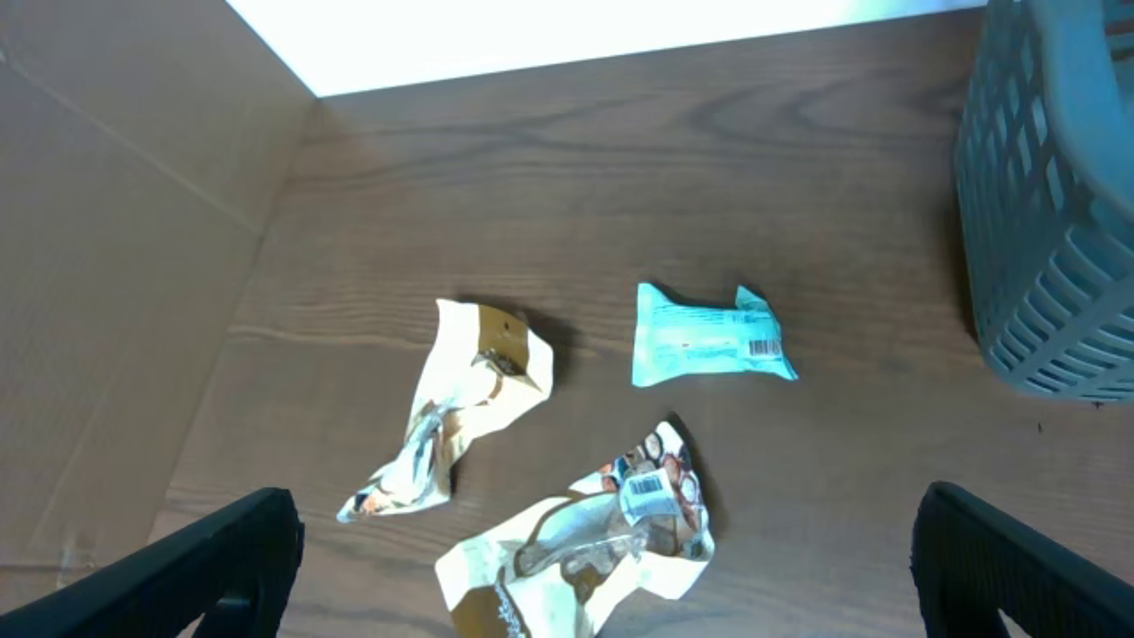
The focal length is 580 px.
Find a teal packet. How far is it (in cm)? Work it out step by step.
Position in the image: (691, 339)
Edge pixels: (636, 334), (780, 334)
Span in pixels = 780 - 636 = 144 px
Physical span ≈ 11.0 cm
Distance = focal length * physical span / span in pixels = 580 * 11.0 / 144 = 44.3 cm
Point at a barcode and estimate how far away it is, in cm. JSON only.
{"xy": [757, 346], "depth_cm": 42.8}
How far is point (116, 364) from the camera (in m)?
0.56
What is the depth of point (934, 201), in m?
0.46
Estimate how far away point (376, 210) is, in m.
0.67
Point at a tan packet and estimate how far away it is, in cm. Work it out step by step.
Position in the image: (486, 373)
Edge pixels: (417, 510), (509, 314)
Span in pixels = sqrt((509 - 417)^2 + (510 - 314)^2) = 217 px
Physical span ≈ 17.9 cm
Distance = focal length * physical span / span in pixels = 580 * 17.9 / 217 = 47.8 cm
